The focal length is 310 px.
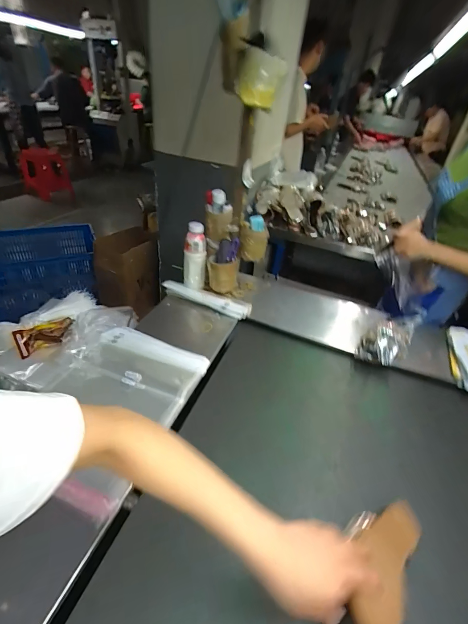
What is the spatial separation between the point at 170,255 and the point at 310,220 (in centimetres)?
81.4

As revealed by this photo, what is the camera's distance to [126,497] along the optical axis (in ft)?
1.67

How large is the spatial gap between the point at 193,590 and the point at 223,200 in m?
0.83

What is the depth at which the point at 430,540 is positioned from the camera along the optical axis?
64.6cm

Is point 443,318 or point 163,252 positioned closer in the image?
point 443,318

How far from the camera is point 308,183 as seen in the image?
166.3 cm

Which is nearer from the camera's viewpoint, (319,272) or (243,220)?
(243,220)

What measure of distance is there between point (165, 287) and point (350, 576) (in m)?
0.79

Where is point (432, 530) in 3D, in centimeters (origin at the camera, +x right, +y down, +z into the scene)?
(42.0, 46.2, 65.5)

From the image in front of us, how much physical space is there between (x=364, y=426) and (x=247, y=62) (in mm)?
886

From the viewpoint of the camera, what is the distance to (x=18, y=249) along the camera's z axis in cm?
215.4

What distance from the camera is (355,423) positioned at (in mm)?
805

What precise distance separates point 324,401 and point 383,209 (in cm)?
154.6

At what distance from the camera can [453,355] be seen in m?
0.85

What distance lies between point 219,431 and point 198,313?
334 mm

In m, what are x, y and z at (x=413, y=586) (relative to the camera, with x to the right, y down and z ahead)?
(0.335, 0.514, 0.579)

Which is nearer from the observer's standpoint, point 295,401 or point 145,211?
point 295,401

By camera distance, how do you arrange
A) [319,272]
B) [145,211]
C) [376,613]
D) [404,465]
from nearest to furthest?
[376,613] < [404,465] < [319,272] < [145,211]

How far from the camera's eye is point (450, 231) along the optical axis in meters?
0.96

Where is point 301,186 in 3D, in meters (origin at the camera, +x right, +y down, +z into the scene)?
(0.352, -0.652, 1.616)

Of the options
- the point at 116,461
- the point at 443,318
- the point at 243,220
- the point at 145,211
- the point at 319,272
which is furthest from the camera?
the point at 145,211

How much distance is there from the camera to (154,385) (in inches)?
25.83

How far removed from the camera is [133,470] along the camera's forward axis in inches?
11.79
